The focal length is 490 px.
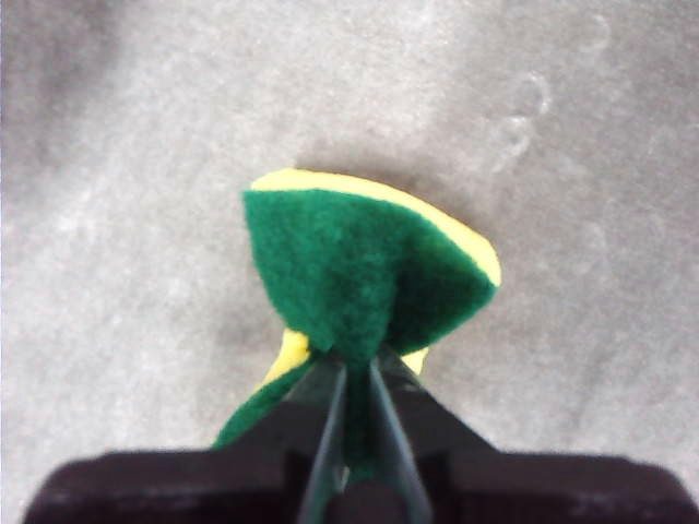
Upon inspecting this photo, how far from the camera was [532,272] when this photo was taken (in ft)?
0.46

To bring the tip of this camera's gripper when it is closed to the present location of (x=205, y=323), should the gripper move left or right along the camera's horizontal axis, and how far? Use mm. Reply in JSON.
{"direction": "left", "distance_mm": 46}

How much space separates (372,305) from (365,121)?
0.05 meters

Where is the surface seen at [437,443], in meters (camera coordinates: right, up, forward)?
(0.013, -0.031, 0.082)

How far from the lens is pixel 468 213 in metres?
0.14

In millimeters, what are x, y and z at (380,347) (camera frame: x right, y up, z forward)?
(6, -22, 124)

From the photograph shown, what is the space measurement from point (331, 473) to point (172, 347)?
77mm

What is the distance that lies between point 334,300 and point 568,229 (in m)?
0.07

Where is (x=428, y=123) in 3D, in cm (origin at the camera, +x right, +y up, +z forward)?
(2.0, 3.9, 13.9)

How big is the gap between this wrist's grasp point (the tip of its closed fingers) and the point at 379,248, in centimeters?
3.0

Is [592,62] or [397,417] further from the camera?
[592,62]

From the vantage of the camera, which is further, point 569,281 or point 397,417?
point 569,281

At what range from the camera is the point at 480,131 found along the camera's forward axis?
0.14 meters

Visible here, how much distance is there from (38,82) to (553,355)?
0.17 metres

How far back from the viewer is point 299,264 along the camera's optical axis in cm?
13.2

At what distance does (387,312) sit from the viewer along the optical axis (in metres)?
0.13

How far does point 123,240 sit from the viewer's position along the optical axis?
0.488ft

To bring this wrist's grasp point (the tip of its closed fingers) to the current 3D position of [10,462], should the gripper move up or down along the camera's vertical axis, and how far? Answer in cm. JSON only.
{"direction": "down", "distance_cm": 3.9}

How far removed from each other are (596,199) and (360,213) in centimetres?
6.7

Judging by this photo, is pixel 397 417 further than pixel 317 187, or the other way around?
pixel 317 187

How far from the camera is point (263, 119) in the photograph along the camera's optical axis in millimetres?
143

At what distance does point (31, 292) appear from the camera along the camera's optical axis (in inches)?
5.99

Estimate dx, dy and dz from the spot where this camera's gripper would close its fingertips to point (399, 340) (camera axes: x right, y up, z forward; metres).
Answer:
(0.011, 0.004, 0.002)

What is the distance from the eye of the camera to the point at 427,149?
14.0 centimetres

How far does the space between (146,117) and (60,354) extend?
78 millimetres
